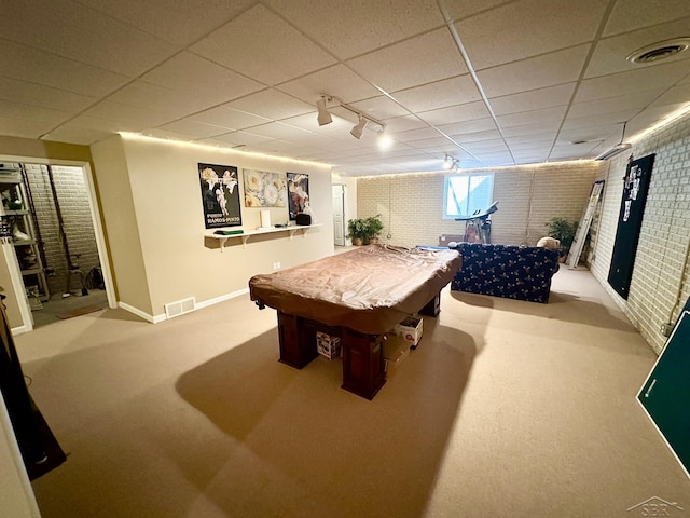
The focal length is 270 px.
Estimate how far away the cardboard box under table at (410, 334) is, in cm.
276.6
